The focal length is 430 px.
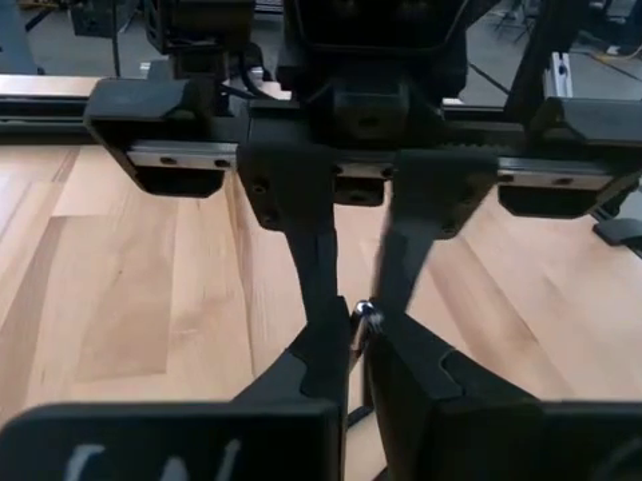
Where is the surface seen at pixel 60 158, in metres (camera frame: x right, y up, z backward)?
(-0.237, 0.075, -0.391)

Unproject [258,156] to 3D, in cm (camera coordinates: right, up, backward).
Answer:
(-1.9, 2.6, -13.4)

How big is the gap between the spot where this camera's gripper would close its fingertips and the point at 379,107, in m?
0.063

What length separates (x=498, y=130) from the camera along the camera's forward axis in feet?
0.464

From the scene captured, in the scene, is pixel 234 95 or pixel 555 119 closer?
pixel 555 119

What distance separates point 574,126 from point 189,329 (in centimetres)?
22.2

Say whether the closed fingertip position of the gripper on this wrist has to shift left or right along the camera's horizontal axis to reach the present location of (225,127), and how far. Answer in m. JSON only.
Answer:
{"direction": "left", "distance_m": 0.043}

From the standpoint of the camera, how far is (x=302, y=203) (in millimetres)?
144

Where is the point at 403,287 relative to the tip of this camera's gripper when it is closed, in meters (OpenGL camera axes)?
(0.016, 0.005, -0.024)

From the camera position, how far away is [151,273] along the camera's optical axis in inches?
11.55

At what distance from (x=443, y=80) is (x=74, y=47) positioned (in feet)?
8.907

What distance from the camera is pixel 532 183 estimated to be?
5.84 inches

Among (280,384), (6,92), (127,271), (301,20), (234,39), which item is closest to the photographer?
(280,384)

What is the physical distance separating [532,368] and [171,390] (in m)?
0.214

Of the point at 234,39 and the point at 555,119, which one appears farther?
the point at 234,39

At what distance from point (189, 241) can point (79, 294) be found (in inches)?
3.25

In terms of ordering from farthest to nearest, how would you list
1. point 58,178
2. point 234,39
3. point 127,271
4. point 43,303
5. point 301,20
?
point 234,39 → point 58,178 → point 127,271 → point 43,303 → point 301,20

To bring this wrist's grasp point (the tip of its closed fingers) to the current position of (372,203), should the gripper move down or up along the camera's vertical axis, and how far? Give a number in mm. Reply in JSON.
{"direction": "up", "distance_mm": 34}

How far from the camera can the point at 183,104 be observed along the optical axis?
0.446ft

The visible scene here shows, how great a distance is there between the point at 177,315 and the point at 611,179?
233 mm

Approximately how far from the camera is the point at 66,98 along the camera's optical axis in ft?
1.478

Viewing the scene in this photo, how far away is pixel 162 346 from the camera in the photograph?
0.814 feet

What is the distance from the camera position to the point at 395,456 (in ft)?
0.259

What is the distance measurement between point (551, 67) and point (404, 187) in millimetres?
431

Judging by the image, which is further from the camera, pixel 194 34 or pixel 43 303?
pixel 194 34

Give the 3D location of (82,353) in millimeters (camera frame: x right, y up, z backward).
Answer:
(-134, -63, -239)

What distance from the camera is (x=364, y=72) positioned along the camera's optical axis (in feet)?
0.438
